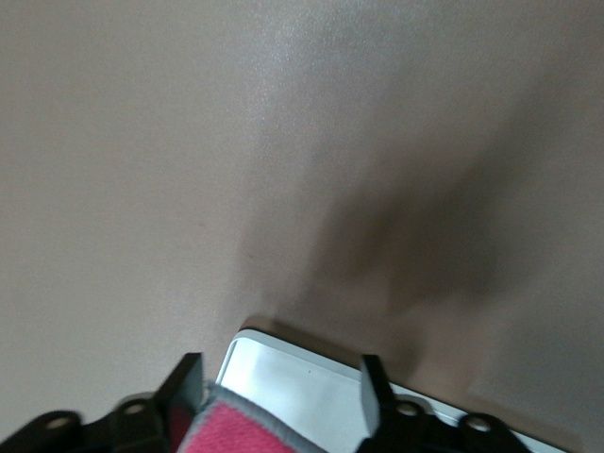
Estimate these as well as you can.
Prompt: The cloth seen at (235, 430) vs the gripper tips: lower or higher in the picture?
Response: lower

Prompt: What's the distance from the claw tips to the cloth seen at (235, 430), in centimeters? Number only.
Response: 3.7

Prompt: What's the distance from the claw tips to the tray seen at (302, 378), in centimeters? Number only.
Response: 6.7

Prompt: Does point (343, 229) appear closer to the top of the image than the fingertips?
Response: yes

